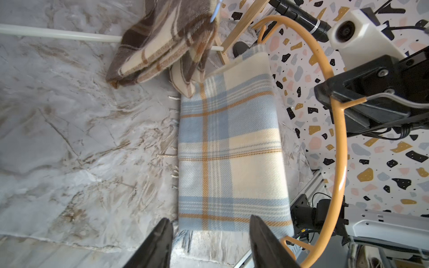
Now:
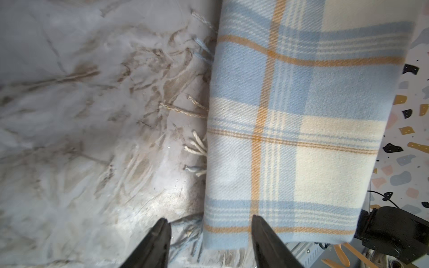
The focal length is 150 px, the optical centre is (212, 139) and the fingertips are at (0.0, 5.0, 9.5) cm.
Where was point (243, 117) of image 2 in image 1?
[194, 149]
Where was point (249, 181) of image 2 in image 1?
[201, 185]
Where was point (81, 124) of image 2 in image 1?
[122, 168]
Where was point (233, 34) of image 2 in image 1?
[184, 114]
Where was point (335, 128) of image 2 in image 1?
[246, 140]
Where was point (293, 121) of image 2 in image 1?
[224, 144]
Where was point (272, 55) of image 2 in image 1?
[205, 114]
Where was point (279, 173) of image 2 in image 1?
[220, 179]
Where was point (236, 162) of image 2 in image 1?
[193, 174]
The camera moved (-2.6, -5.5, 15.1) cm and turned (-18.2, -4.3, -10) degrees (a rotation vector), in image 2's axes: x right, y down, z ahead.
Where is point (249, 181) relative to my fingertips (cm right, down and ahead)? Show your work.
In image 1: (201, 185)
Lens distortion: small
Corrected for the turn = (201, 185) rotated by (18.2, 4.3, 10) degrees = (209, 135)
Parallax in y = 135 - 181 = -46 px
Pixels from centre = 135 - 139 = -4 px
Depth = (focal length · move down - pixels from centre · move ahead) / parallax = (150 · (-5.5) - (-4) · 15.1) / (-46) = (-825 - (-60.4)) / (-46) = -764.6 / (-46) = 16.6 cm
Right of the camera ≈ 4.1 cm
Down from the camera ≈ 4.3 cm
Offset = (right, down, depth) - fingertips = (4.1, 4.3, 16.6) - (0.0, 5.0, 9.5) = (4.1, -0.7, 7.1) cm
Between the fingers? no
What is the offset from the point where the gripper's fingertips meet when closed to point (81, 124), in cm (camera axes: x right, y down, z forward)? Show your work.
In image 1: (122, 168)
Lens distortion: small
Corrected for the turn = (122, 168) rotated by (18.2, 4.3, 10) degrees = (137, 105)
Parallax in x = 137 - 81 = 56 px
Pixels from centre = 137 - 212 = -75 px
Depth = (focal length · move right - pixels from centre · move ahead) / parallax = (150 · (-2.6) - (-75) · 15.1) / 56 = (-390 - (-1132.5)) / 56 = 742.5 / 56 = 13.3 cm
Right of the camera = (x - centre x) · depth / focal length = (81 - 212) · 13.3 / 150 = -11.6 cm
Down from the camera = (y - centre y) · depth / focal length = (124 - 139) · 13.3 / 150 = -1.3 cm
Offset = (right, down, depth) - fingertips = (-11.6, -1.3, 13.3) - (0.0, 5.0, 9.5) = (-11.6, -6.3, 3.8) cm
Between the fingers? no
